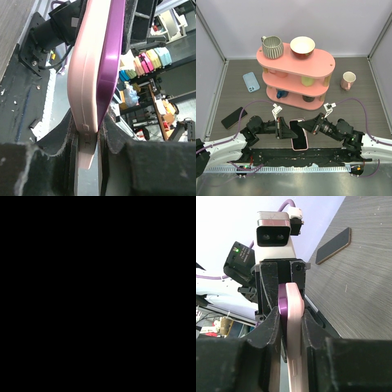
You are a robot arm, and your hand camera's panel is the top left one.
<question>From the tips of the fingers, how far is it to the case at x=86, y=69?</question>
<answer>approximately 8.2 centimeters</answer>
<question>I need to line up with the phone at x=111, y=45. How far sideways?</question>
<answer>1.2 centimeters right</answer>
